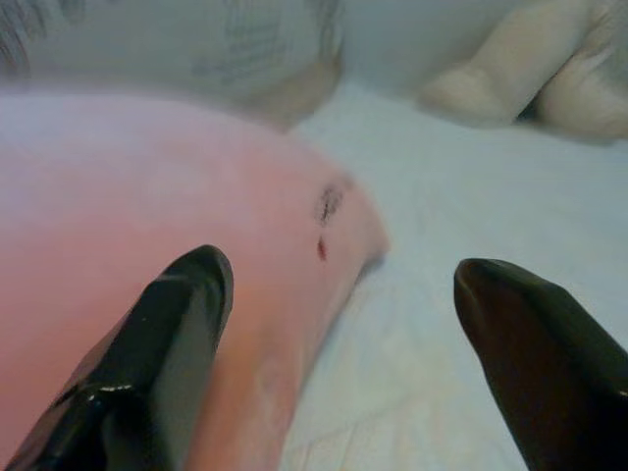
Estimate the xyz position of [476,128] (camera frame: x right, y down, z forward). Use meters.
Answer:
(0.370, -0.237, 0.902)

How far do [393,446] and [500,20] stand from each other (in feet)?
3.69

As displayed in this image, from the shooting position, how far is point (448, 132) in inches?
32.62

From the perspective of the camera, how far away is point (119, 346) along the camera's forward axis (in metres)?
0.06

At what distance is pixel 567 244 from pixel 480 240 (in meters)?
0.12

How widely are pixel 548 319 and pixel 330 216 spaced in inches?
7.34

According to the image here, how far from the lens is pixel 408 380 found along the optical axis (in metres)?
0.26

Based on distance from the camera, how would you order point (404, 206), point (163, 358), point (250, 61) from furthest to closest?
point (250, 61) → point (404, 206) → point (163, 358)

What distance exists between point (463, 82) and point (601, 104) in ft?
1.01

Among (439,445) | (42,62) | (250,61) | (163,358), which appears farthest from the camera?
(250,61)

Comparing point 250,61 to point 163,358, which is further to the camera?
point 250,61

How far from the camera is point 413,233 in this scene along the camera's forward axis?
43.8cm

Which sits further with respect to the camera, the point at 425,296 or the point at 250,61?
the point at 250,61

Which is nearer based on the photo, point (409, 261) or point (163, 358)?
point (163, 358)

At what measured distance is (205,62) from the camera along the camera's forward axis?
1.617 ft

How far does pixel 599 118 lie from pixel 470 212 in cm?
64.5

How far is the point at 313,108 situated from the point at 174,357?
2.810 ft

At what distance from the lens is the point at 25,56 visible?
0.27m

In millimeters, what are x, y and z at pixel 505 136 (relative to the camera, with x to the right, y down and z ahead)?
(424, -211, 874)

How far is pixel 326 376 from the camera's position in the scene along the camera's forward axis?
25.4 centimetres

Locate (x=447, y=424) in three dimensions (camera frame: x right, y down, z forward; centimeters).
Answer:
(8.0, 11.3, 23.6)

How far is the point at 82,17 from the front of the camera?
312mm

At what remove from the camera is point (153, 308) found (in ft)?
0.23
